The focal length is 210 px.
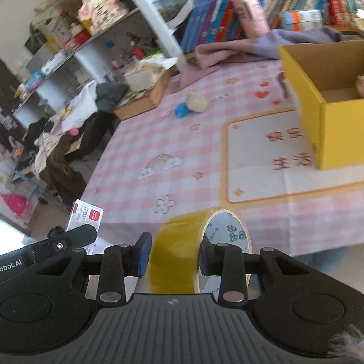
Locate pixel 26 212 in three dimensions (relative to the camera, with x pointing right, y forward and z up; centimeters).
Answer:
(-182.1, 195.5, -35.8)

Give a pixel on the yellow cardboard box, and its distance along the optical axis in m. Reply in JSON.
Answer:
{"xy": [346, 134], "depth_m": 0.200}

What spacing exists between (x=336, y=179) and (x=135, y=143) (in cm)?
45.4

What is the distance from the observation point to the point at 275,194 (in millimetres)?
279

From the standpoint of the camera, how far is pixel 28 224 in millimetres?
1984

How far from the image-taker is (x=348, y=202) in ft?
0.71

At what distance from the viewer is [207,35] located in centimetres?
63.5

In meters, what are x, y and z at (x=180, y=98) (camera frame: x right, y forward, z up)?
(-0.002, 0.573, 0.241)

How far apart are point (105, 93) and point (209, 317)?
0.86 metres

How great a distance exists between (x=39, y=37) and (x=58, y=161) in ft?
2.72

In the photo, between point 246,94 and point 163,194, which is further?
point 246,94

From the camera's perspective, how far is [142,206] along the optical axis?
0.38 metres

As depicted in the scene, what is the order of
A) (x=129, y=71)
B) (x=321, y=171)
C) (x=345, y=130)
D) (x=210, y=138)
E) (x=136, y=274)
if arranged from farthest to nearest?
(x=129, y=71) → (x=210, y=138) → (x=321, y=171) → (x=345, y=130) → (x=136, y=274)

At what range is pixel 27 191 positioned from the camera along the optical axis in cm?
194.5

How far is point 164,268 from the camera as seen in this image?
11.0 cm

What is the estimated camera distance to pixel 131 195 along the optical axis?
0.41 m

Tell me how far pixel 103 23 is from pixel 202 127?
55.2cm

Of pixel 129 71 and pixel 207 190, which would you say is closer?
pixel 207 190
